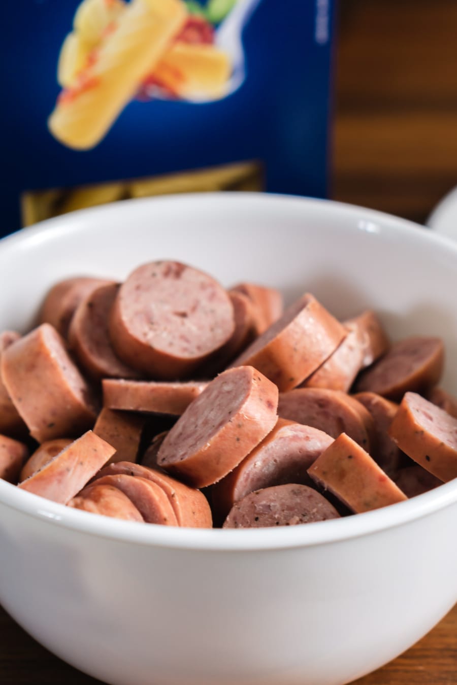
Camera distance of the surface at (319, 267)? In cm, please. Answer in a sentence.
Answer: The distance between the lens and the surface at (319, 267) is 33.4 cm.
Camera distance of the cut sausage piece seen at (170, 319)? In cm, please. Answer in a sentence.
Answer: The distance between the lens and the cut sausage piece seen at (170, 319) is 30.3 cm.
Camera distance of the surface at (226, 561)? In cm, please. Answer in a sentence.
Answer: The distance between the lens and the surface at (226, 561) is 22.5 cm.
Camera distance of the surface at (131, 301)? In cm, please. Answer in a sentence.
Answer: The distance between the lens and the surface at (131, 301) is 30.1 cm.
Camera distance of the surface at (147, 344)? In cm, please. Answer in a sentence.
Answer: The distance between the lens and the surface at (147, 344) is 29.4 cm.
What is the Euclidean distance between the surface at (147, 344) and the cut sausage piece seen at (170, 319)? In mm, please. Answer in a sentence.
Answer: distance from the surface at (147, 344) to the cut sausage piece seen at (170, 319) is roughly 12 mm
